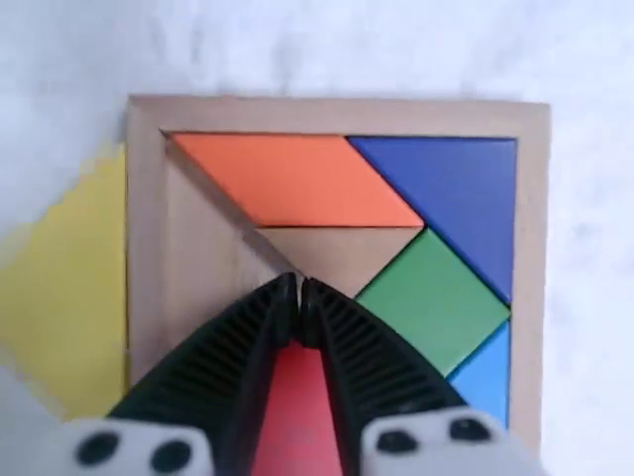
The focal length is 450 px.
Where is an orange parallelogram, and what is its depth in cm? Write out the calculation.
Position in the image: (296, 178)
Edge pixels: (298, 135), (298, 226)
Size in pixels = 226 - 135 = 91 px
Physical size: about 2.8 cm
Depth = focal length * physical size / size in pixels = 450 * 2.8 / 91 = 13.8 cm
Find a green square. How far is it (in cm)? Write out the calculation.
Position in the image: (432, 297)
Edge pixels: (391, 263), (478, 347)
Size in pixels = sqrt((478 - 391)^2 + (347 - 263)^2) = 121 px
Physical size: about 3.8 cm
Depth = focal length * physical size / size in pixels = 450 * 3.8 / 121 = 14.1 cm
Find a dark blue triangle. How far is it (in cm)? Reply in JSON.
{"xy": [456, 197], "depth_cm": 13.7}
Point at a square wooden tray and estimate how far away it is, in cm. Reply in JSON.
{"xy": [337, 110], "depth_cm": 13.9}
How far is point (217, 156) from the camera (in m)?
0.136
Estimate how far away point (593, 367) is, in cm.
14.4
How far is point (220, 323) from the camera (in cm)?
10.9
